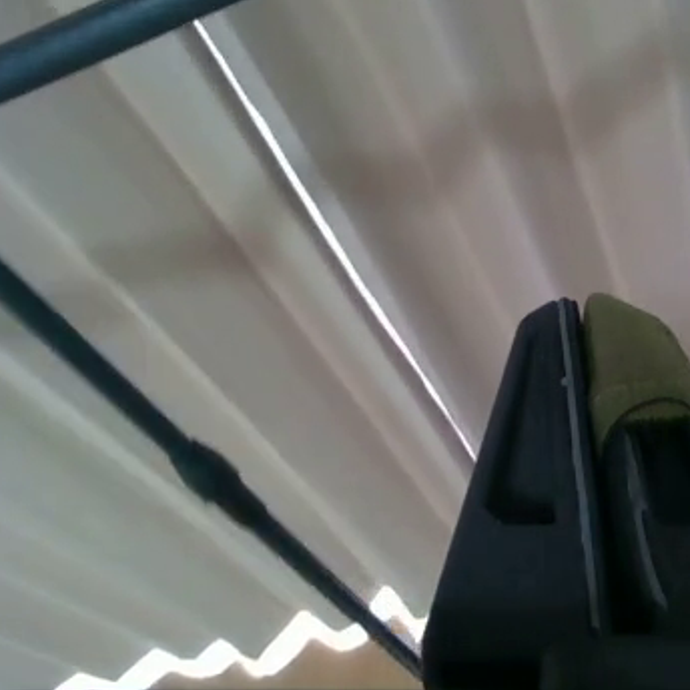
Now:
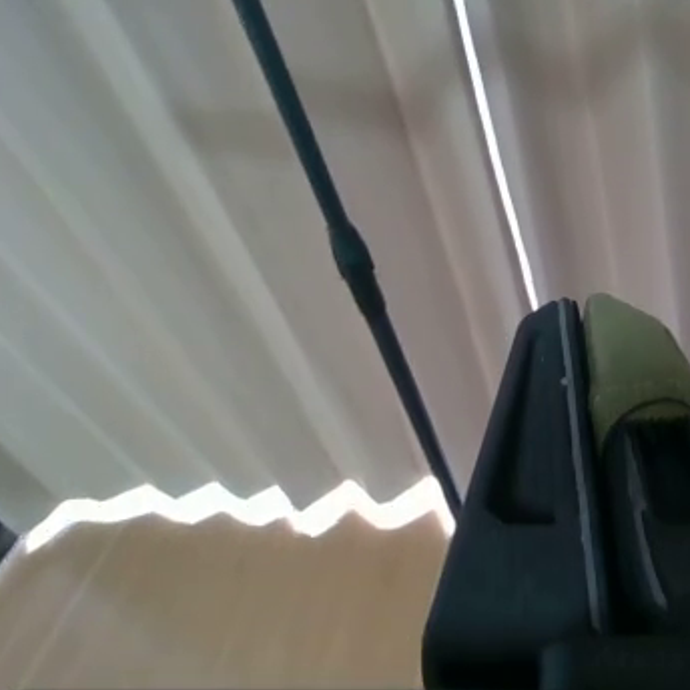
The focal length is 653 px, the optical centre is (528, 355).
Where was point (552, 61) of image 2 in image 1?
[391, 167]
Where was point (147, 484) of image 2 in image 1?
[78, 672]
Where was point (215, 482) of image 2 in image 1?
[156, 649]
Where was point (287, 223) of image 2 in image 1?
[148, 388]
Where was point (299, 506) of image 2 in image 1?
[253, 647]
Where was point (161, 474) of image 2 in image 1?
[91, 660]
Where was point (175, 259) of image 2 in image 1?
[33, 450]
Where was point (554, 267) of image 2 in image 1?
[453, 364]
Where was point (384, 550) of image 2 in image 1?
[354, 674]
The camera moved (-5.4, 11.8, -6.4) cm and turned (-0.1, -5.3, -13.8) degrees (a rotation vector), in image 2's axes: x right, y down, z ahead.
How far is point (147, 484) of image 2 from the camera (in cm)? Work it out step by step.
Match in image 1: (78, 672)
Lens distortion: too large to triangulate
Depth by eye ~ 141.3 cm
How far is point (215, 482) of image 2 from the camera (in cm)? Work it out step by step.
Match in image 1: (156, 649)
Lens distortion: small
Without the rotation = (156, 649) rotated by (0.1, 5.3, 13.8) degrees = (177, 548)
Parallax in y = 548 - 482 = 66 px
Pixels from centre = 548 - 355 = 193 px
Depth = (focal length * move down - pixels from centre * move ahead) / parallax = (653 * 11.8 - 193 * (-6.4)) / 66 = (7705.4 - (-1235.2)) / 66 = 8940.6 / 66 = 135.5 cm
